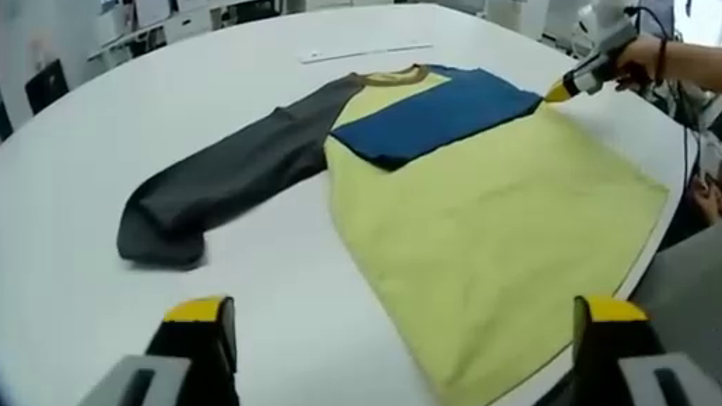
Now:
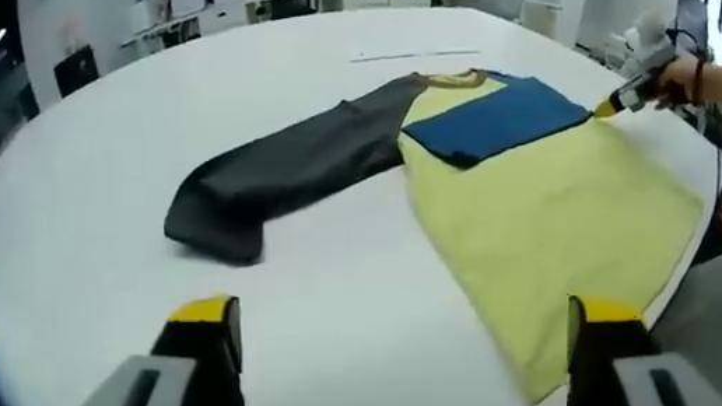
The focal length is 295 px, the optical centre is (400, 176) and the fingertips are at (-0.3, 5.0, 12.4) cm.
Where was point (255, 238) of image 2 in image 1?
[196, 249]
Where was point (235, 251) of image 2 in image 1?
[178, 261]
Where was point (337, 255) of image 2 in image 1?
[266, 264]
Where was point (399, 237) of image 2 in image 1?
[320, 246]
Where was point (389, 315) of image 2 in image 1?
[310, 326]
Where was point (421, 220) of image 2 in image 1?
[340, 228]
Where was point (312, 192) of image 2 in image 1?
[241, 203]
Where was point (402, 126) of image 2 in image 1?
[331, 130]
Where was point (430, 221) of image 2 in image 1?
[349, 229]
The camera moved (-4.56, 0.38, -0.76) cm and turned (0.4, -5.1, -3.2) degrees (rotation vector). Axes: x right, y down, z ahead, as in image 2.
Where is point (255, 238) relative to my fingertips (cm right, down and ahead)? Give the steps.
In image 1: (196, 249)
Lens distortion: too large to triangulate
Depth by eye ≈ 21.1 cm
Right of the camera ≈ -11.6 cm
Down from the camera ≈ 5.0 cm
Offset = (right, down, depth) − fingertips = (-11.6, 5.0, 21.1) − (-0.3, 5.0, 12.4) = (-11.3, 0.0, 8.7) cm
Would closing now pinch that exact spot? no
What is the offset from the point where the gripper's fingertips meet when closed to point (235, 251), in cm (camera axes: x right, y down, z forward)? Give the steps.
In image 1: (178, 261)
Lens distortion: too large to triangulate
Depth by eye ≈ 19.9 cm
Right of the camera ≈ -12.9 cm
Down from the camera ≈ 5.9 cm
Offset = (right, down, depth) − fingertips = (-12.9, 5.9, 19.9) − (-0.3, 5.0, 12.4) = (-12.6, 0.9, 7.5) cm
Would closing now pinch that exact spot? no
